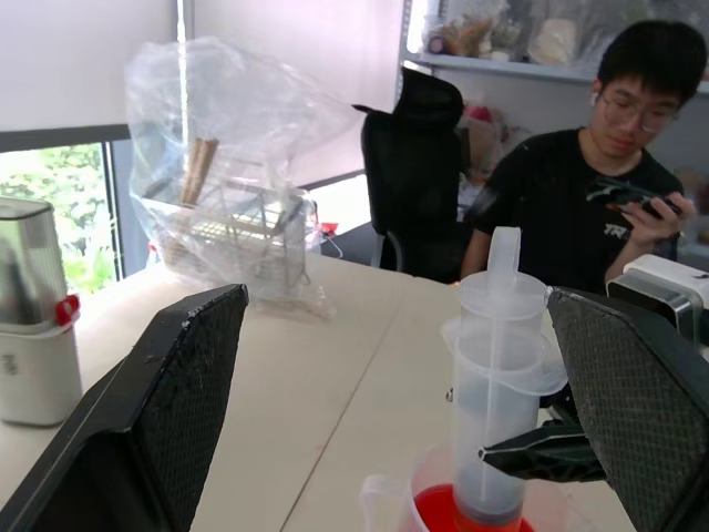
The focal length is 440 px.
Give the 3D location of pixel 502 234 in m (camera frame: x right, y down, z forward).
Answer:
(0.066, -0.015, 0.196)

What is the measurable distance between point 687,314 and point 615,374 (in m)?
0.158

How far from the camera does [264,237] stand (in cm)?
51.7

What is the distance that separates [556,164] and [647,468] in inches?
40.46

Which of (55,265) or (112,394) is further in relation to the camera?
(55,265)

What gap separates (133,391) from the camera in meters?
0.060

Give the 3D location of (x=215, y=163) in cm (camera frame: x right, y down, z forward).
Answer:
(-15.7, -11.7, 49.3)

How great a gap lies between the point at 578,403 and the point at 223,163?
472mm

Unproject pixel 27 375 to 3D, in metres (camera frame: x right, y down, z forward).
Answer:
(-0.257, 0.085, 0.340)

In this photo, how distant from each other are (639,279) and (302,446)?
0.942 ft

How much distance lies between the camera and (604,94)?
33.30 inches

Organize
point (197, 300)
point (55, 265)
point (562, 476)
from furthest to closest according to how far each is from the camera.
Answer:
1. point (55, 265)
2. point (562, 476)
3. point (197, 300)

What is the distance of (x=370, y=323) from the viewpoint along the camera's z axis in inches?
23.41

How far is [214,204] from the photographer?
0.500 metres

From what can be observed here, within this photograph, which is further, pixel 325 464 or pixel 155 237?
pixel 155 237

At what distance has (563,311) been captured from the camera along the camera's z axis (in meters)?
0.096

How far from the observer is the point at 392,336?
1.887ft

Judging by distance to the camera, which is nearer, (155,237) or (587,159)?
(155,237)

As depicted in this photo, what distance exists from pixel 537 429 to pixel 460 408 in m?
0.034

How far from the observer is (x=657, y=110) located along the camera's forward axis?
0.819 meters

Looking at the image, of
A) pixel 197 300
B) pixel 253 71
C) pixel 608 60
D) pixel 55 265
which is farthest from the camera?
pixel 608 60

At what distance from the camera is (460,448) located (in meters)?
0.213

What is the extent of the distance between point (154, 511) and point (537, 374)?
156mm
